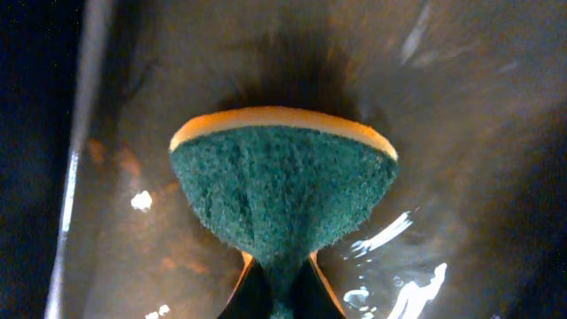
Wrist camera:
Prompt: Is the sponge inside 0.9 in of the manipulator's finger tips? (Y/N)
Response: N

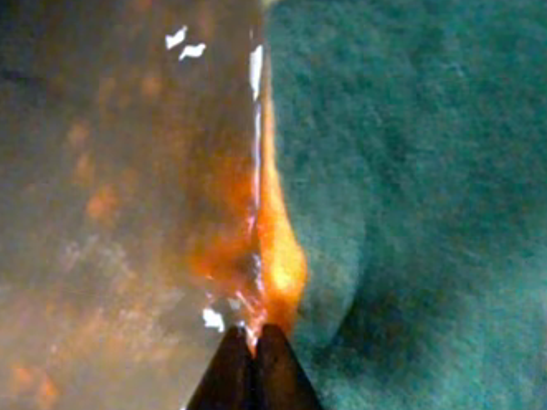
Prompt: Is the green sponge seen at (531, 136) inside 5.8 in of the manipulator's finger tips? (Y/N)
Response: Y

